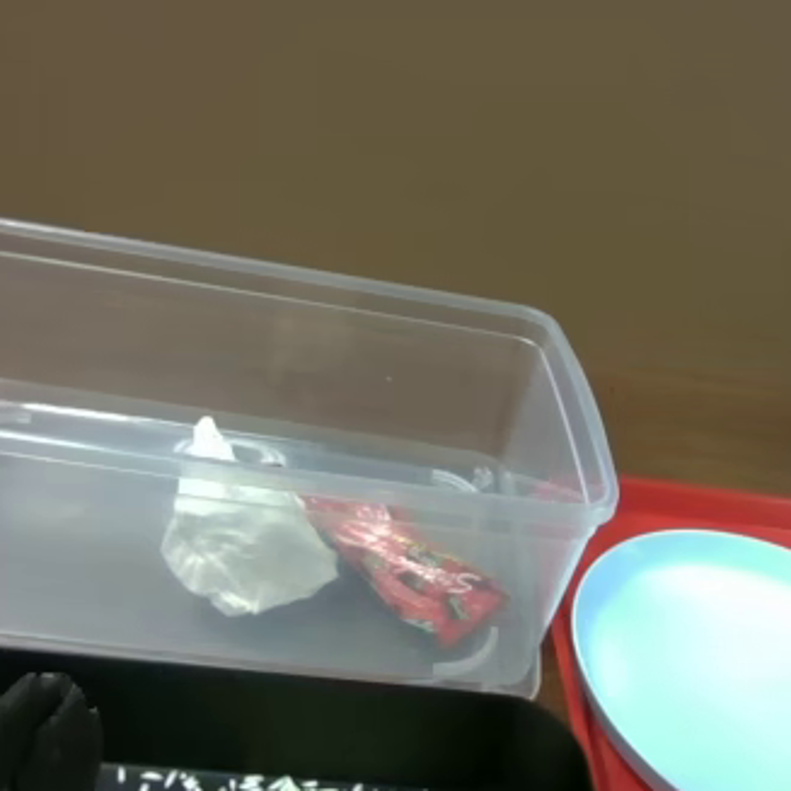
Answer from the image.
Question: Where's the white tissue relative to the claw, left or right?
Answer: Left

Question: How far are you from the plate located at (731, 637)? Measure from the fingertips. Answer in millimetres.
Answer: Roughly 310 millimeters

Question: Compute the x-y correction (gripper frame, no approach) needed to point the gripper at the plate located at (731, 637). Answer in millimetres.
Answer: Right: 123 millimeters and down: 177 millimeters

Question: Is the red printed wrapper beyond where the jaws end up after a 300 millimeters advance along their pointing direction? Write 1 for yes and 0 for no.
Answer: 0

